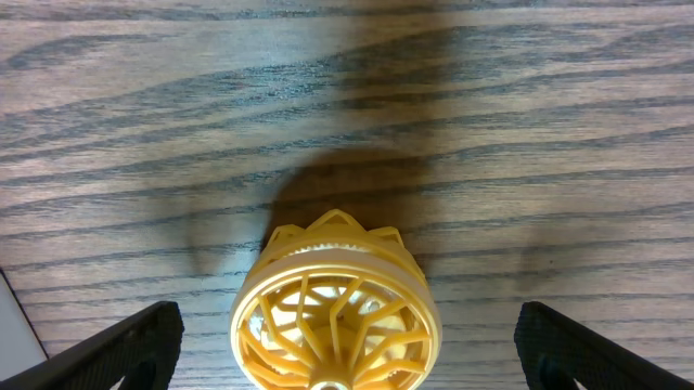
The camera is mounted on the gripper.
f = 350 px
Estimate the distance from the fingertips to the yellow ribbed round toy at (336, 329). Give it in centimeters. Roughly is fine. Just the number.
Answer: 2
